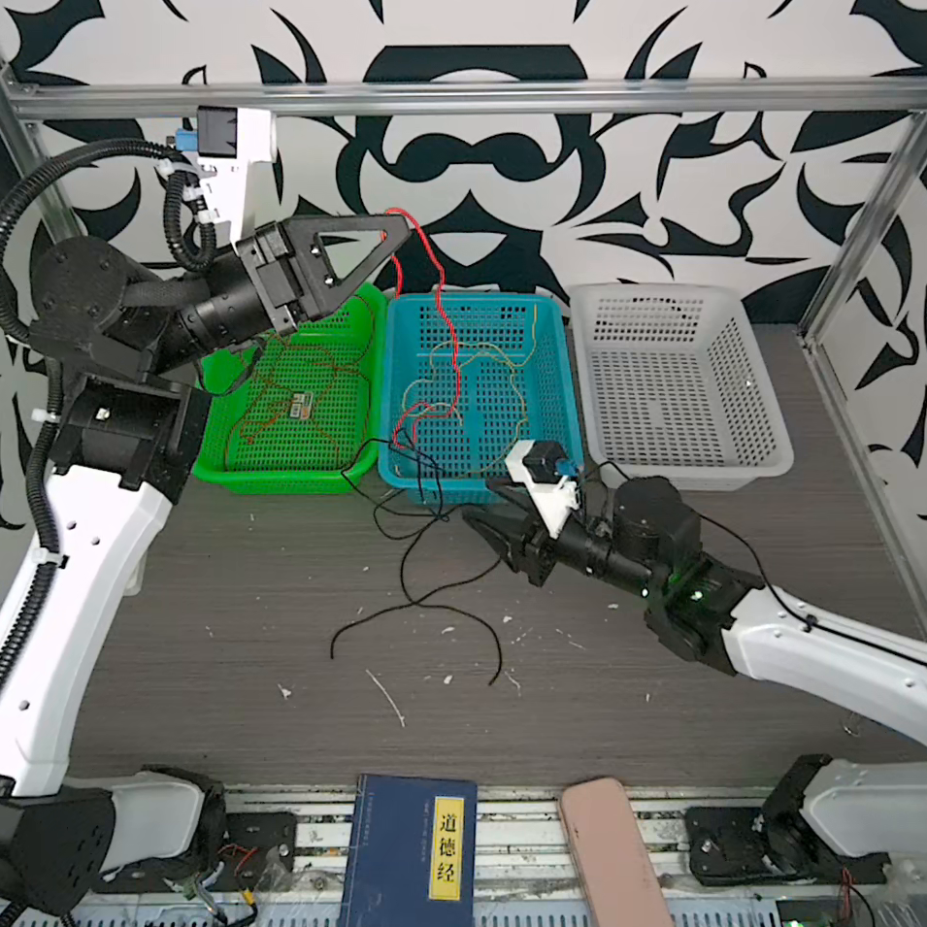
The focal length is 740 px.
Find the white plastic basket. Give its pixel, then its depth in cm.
(678, 384), 116.3 cm
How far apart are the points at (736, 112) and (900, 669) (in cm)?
77.9
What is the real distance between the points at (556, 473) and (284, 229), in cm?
32.5
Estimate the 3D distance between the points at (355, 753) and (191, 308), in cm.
57.3
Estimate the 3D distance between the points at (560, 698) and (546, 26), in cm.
81.1
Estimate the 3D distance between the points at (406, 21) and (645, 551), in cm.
69.1
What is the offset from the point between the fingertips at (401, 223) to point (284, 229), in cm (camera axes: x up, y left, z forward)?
-1.0, 7.3, -2.5
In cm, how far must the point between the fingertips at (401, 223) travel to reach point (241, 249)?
11.1
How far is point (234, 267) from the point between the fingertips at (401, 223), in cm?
11.4
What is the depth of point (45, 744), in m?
0.407
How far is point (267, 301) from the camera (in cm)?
45.5
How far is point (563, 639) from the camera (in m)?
0.907
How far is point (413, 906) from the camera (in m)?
0.713
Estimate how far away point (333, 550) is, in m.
0.977
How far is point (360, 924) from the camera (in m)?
0.701
